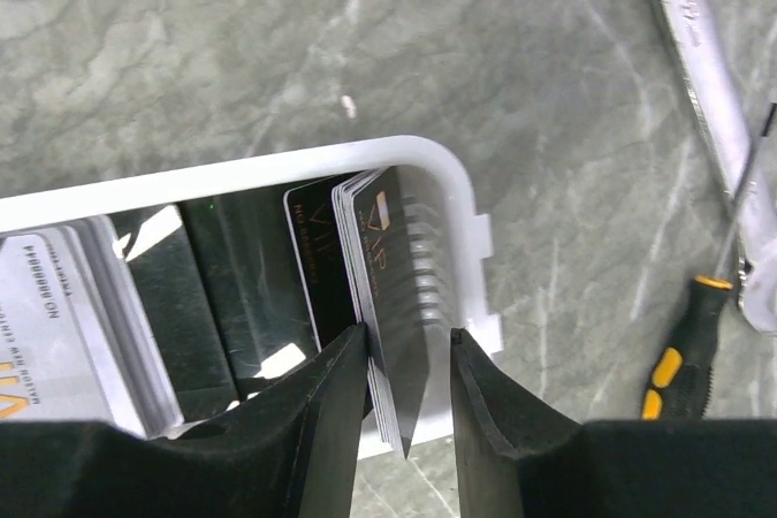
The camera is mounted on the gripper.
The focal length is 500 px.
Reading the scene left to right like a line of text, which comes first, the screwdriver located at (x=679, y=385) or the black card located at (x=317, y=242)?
the black card
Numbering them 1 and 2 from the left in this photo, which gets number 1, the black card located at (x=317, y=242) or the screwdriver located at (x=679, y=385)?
the black card
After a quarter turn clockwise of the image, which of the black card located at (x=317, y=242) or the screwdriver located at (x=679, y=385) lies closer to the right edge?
the black card
